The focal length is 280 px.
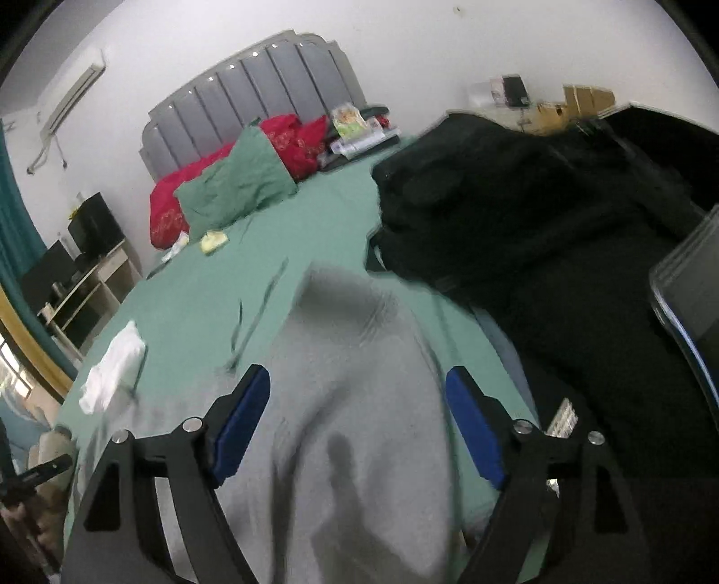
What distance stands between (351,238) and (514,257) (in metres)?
0.34

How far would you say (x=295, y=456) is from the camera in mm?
210

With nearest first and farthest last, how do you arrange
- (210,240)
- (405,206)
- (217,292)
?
1. (405,206)
2. (217,292)
3. (210,240)

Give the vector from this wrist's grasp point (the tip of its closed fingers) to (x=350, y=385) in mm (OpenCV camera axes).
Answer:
(-7, 43, 122)

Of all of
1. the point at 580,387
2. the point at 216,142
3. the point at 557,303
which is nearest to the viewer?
the point at 580,387

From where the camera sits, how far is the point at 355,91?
1372mm

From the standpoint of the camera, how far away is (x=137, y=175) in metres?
1.37

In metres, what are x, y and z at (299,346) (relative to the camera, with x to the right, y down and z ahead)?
(-0.067, 0.055, 0.317)

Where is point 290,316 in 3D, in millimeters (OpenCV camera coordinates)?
(-89, 23, 370)

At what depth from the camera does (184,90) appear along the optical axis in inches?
43.84

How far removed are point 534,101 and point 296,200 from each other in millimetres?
1751

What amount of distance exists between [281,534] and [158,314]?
709mm

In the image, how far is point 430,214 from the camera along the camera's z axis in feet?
1.00

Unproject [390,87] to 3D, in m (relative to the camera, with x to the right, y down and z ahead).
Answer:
(0.214, -1.369, 1.415)

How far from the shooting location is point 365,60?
1280mm

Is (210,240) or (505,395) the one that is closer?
(505,395)

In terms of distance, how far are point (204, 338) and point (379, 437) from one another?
1.240 ft

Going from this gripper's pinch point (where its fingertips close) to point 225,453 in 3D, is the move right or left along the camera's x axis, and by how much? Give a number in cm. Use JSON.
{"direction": "left", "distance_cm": 3.7}

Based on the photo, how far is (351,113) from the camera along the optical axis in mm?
1077

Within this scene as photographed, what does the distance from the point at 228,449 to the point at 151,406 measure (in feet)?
1.41

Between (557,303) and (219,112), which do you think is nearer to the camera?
(557,303)

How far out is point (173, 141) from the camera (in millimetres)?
1293

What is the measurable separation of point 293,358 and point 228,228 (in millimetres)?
890

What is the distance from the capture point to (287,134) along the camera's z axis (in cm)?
105.5

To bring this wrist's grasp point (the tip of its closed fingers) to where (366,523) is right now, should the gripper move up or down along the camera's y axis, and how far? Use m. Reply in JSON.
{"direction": "down", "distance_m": 0.116}

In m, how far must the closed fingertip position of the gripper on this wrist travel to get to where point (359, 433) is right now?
0.11

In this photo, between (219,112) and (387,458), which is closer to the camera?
(387,458)
